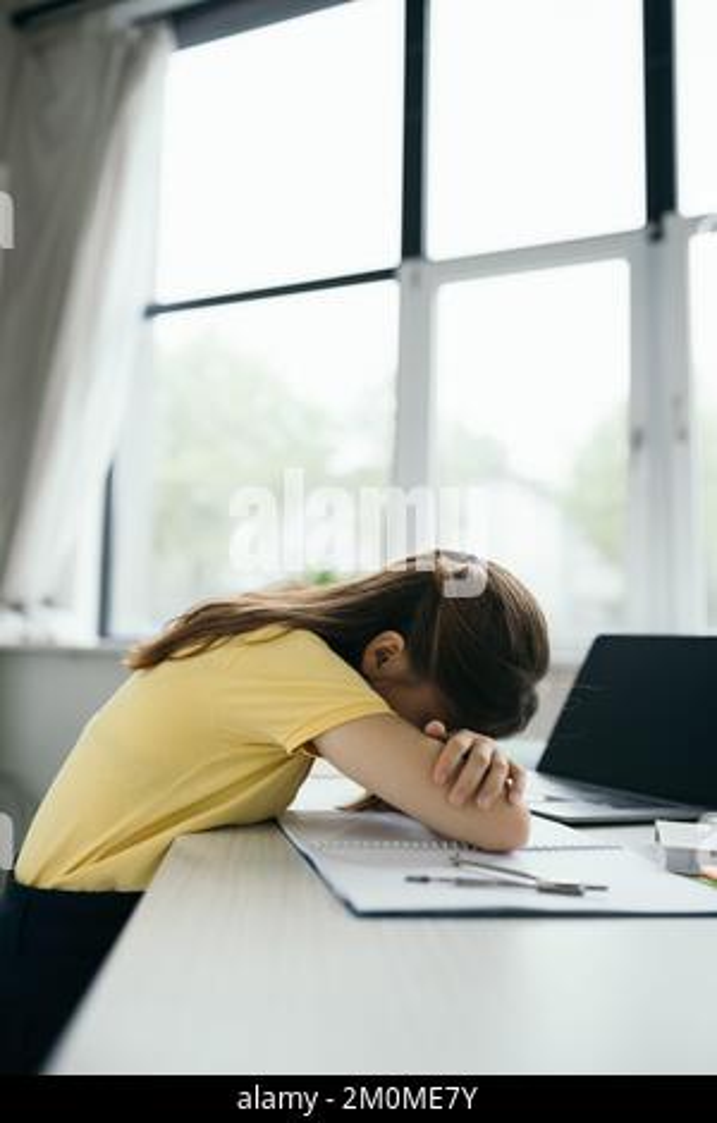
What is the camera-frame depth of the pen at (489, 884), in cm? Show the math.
Opposite edges: (410, 875), (594, 890)
Real size parallel to the image plane ≈ 13.0 cm
Size in the image = √((594 − 410)² + (890 − 875)²) = 185 px
Focal length ≈ 940 px
Depth = focal length × real size / size in the image = 940 × 13.0 / 185 = 66.1 cm
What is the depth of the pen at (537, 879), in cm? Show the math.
Opposite edges: (451, 858), (603, 893)
Real size parallel to the image plane ≈ 11.8 cm
Size in the image = √((603 − 451)² + (893 − 858)²) = 156 px
Depth = focal length × real size / size in the image = 940 × 11.8 / 156 = 71.1 cm
